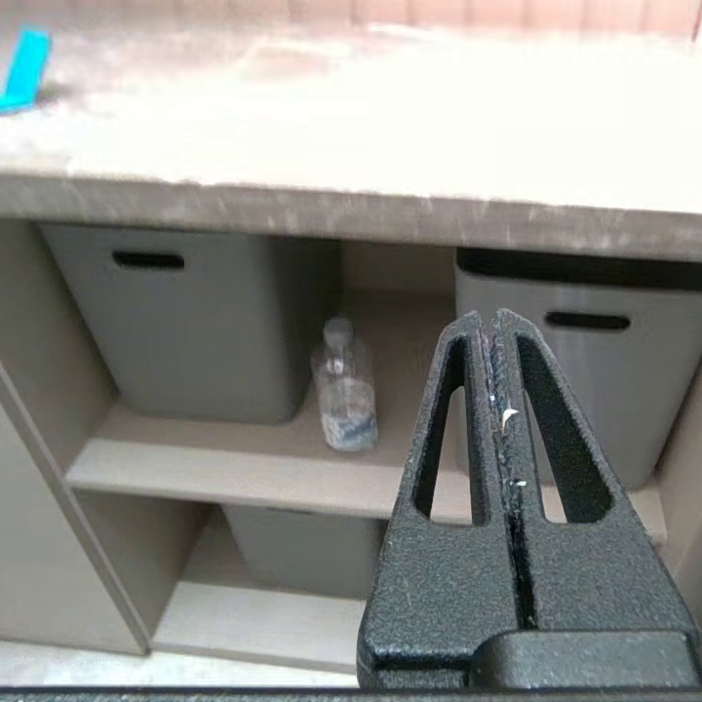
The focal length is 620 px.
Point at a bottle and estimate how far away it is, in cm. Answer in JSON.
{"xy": [340, 359], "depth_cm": 70.2}
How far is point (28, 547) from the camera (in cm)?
82.6
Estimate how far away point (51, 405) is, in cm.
71.5
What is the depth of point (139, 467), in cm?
76.8
